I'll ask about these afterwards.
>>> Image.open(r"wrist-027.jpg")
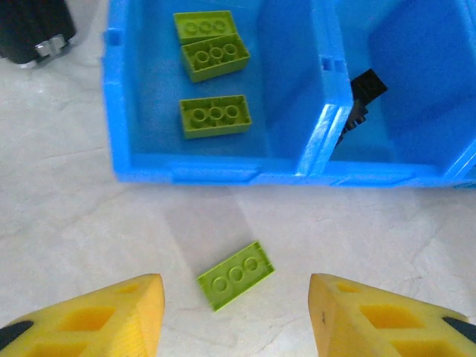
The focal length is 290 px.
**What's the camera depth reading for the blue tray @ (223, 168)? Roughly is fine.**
Its depth is about 231 mm.

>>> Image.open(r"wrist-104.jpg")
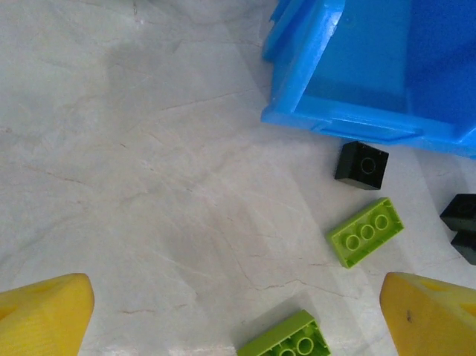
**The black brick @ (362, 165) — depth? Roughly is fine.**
234 mm.

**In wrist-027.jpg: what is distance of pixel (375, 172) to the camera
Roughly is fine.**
Around 263 mm.

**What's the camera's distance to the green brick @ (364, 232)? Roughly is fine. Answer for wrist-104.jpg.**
It's 249 mm away.

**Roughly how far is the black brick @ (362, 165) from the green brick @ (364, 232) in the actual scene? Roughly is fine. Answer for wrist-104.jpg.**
My estimate is 59 mm.

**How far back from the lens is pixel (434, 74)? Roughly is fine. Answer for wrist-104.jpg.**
Maybe 239 mm.

